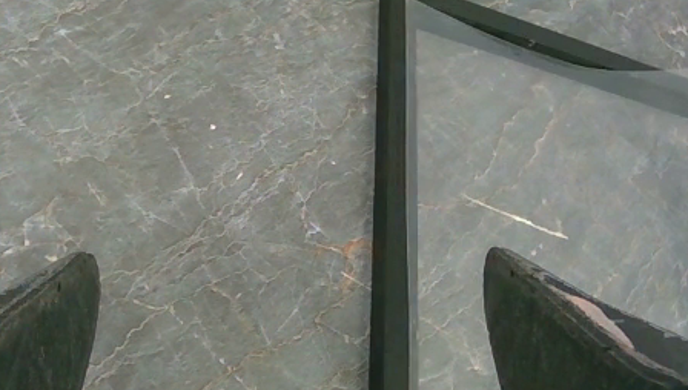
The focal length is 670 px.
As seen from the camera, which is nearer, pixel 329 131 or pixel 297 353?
pixel 297 353

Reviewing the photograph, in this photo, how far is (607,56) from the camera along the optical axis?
17.55 inches

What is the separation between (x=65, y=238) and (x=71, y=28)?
0.346 ft

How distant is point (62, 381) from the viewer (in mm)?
121

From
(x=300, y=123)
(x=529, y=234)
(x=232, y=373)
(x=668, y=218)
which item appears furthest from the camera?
(x=668, y=218)

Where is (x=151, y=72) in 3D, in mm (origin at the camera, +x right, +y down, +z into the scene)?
(-93, -59, 313)

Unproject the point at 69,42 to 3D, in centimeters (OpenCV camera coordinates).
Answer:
(-12.9, -7.2, 30.1)

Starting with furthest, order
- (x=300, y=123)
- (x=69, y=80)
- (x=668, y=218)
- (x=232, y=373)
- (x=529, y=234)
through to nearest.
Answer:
1. (x=668, y=218)
2. (x=529, y=234)
3. (x=300, y=123)
4. (x=69, y=80)
5. (x=232, y=373)

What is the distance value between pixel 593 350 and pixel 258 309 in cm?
20.7

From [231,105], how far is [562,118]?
0.214 meters

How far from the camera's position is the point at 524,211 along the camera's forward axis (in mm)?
377

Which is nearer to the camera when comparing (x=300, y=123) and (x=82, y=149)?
(x=82, y=149)

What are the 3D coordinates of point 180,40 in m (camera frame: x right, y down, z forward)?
(-0.082, -0.078, 0.327)

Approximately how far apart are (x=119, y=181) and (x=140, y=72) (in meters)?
0.058

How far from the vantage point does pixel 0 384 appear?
0.096 metres

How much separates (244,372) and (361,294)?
6.8 centimetres

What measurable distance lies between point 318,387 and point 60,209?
0.133 meters

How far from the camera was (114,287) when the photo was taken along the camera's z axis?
266 mm

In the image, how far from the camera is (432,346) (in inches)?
12.50

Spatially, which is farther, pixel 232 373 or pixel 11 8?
pixel 11 8

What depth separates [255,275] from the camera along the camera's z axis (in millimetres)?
294

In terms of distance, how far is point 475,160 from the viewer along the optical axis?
37.7 centimetres

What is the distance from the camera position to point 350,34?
377 millimetres
